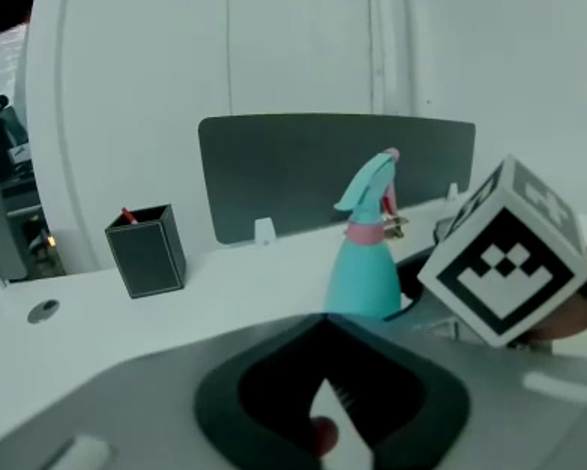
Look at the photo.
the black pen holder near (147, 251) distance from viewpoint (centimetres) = 30.2
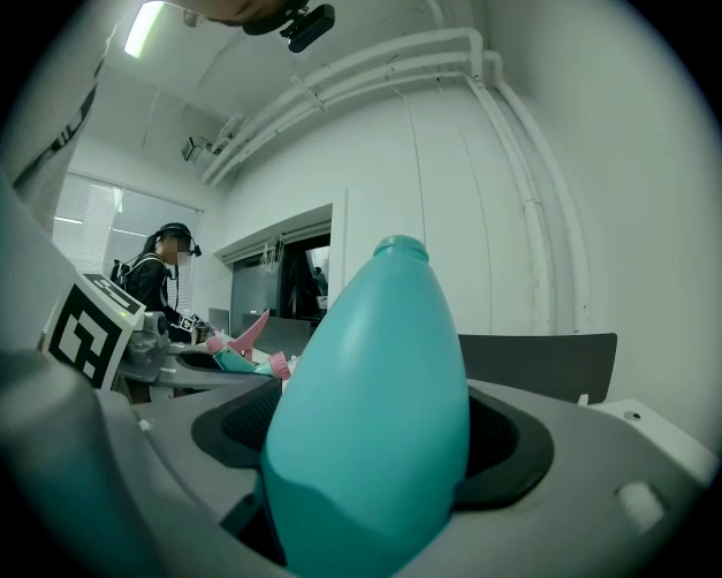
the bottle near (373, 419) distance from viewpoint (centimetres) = 5.3
